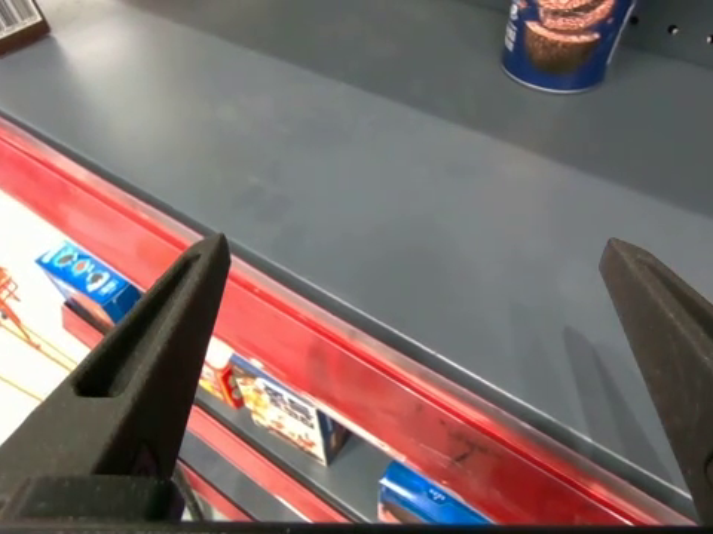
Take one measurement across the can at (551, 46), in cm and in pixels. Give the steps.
Real span ≈ 6.8 cm
Opposite edges: (504, 46), (615, 46)
Apparent span = 615 - 504 = 111 px
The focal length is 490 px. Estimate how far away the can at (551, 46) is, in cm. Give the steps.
Distance from the camera = focal length · real span / apparent span = 490 · 6.8 / 111 = 30.0 cm
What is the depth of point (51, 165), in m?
0.261
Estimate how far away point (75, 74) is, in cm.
31.1
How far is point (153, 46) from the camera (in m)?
0.339
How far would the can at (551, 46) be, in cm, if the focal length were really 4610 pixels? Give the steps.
Distance from the camera = focal length · real span / apparent span = 4610 · 6.8 / 111 = 282.4 cm
